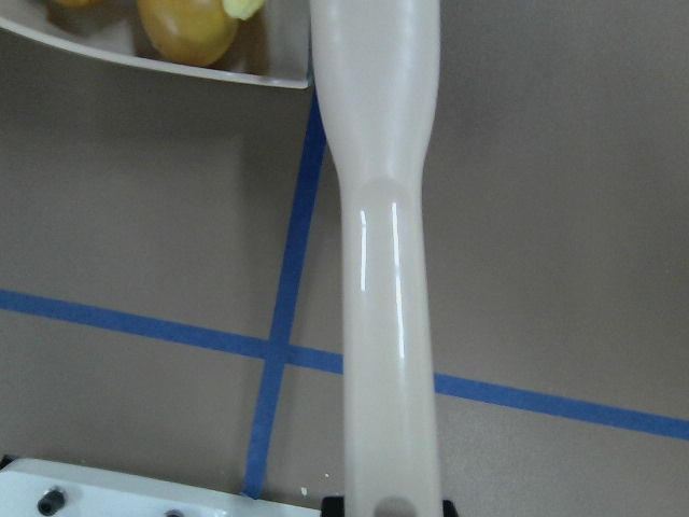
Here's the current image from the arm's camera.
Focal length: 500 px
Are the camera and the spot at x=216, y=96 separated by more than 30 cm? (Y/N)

N

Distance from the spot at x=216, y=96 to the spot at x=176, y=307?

Measured in 3D, the distance from the spot at x=176, y=307 to the spot at x=216, y=96 is 10 cm.

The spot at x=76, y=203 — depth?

The estimated depth of the spot at x=76, y=203 from the camera is 24 cm.

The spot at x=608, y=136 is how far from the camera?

From the lens, the spot at x=608, y=136 is about 23 cm away.

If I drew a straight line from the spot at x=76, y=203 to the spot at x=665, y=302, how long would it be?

The spot at x=76, y=203 and the spot at x=665, y=302 are 29 cm apart.

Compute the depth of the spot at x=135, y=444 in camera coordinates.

The depth of the spot at x=135, y=444 is 26 cm.

